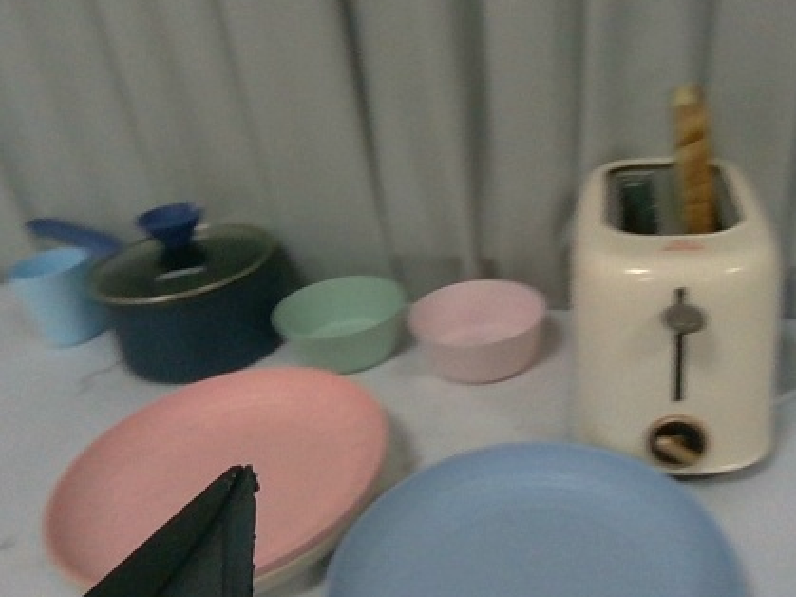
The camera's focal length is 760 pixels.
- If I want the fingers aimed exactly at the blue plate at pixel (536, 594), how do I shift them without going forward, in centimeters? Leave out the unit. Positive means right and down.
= +2.8, +29.1
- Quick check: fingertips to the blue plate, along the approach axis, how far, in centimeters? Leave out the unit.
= 21.3
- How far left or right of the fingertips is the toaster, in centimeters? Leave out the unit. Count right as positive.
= +10.8
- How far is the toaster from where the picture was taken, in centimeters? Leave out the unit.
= 43.8
